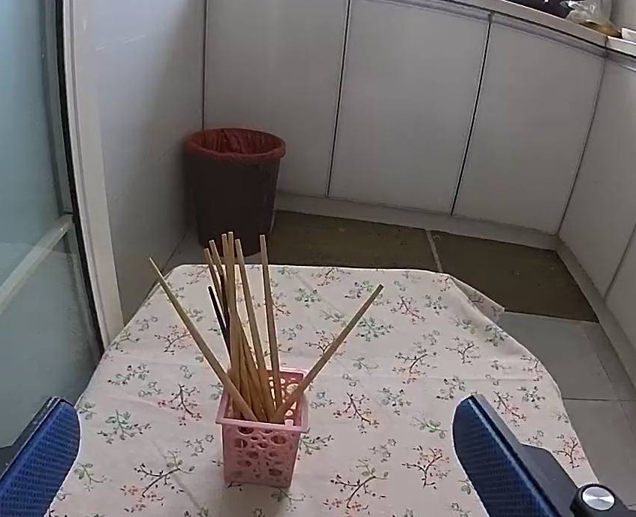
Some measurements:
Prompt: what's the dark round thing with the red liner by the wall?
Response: It's a trash bin.

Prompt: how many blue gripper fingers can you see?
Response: There are two blue gripper fingers.

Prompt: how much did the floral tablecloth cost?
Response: Can't tell from a photo

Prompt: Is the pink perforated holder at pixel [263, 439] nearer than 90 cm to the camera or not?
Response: yes

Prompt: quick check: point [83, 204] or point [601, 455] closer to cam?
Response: point [83, 204]

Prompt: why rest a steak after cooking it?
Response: So it keeps its juices

